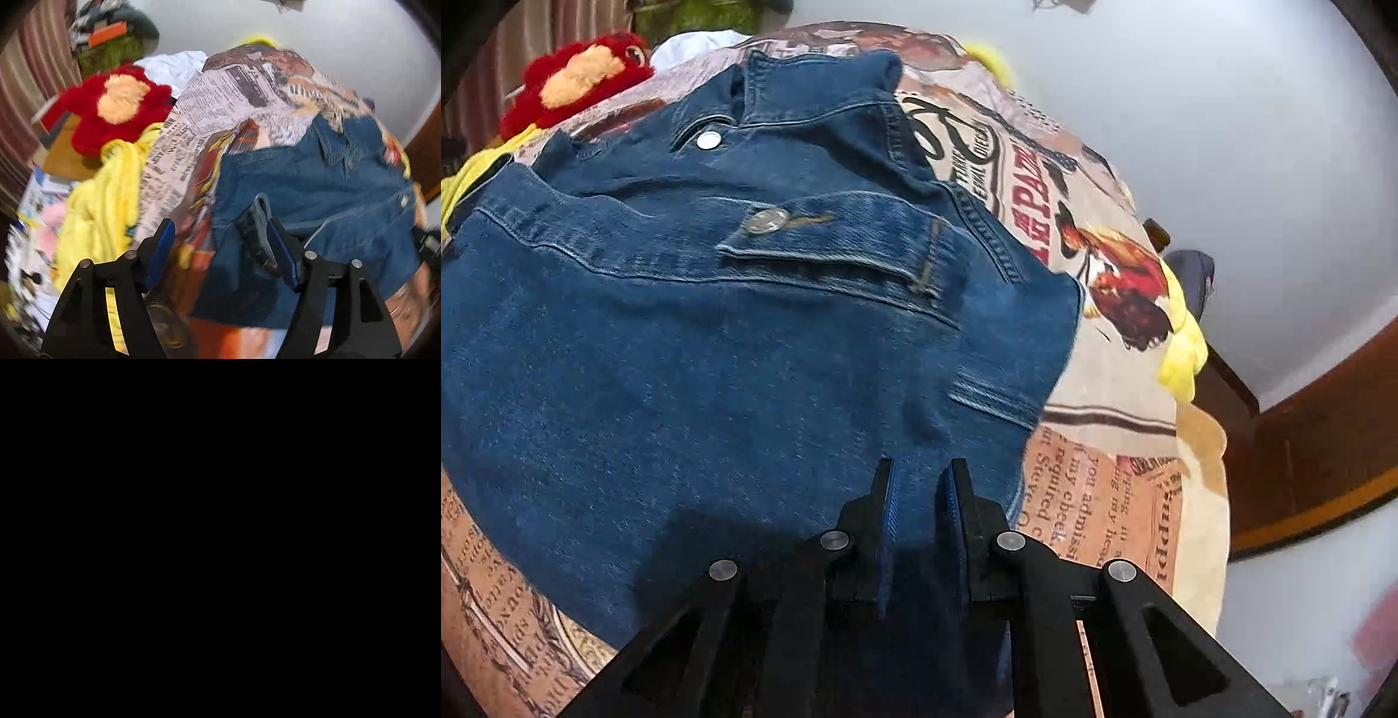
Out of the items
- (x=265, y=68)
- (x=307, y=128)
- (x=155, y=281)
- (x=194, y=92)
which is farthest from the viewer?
(x=265, y=68)

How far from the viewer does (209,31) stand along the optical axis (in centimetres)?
97.0

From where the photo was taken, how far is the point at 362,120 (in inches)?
9.47

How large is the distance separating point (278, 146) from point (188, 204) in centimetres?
18.0

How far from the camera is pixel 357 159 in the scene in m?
0.239

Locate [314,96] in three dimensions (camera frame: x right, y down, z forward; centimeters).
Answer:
(27.7, -23.9, 40.7)

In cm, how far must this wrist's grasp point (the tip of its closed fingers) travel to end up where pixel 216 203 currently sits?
10.0

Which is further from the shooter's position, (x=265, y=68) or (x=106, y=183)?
(x=265, y=68)

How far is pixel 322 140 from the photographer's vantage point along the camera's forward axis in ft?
0.817

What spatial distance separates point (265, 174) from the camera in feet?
0.829

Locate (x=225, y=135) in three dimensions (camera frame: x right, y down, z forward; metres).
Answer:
(0.007, -0.073, 0.283)

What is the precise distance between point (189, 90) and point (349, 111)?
44.2 centimetres

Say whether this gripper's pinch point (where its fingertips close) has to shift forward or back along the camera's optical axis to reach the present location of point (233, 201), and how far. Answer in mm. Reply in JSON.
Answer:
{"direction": "forward", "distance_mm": 100}

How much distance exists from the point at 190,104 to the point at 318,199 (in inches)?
12.80

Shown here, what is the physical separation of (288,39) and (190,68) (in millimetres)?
966

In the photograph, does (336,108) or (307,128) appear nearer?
(307,128)

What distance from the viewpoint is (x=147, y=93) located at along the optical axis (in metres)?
0.357

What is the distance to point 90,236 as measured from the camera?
14.7 cm

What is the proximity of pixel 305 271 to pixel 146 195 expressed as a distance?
21.1cm

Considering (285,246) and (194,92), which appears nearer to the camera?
(285,246)

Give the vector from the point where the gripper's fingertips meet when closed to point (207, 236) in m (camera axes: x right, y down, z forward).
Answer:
(-0.019, 0.050, 0.100)

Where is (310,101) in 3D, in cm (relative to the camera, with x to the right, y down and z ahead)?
(25.1, -21.4, 39.5)

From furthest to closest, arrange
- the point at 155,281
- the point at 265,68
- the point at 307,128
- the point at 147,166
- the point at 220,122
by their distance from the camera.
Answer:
the point at 265,68, the point at 220,122, the point at 307,128, the point at 147,166, the point at 155,281

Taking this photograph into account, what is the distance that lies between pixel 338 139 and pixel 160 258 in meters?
0.314

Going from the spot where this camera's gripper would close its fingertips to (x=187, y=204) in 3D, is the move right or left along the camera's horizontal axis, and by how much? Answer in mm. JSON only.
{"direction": "left", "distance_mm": 48}

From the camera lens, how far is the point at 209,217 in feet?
0.801

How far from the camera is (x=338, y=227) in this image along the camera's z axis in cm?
20.3
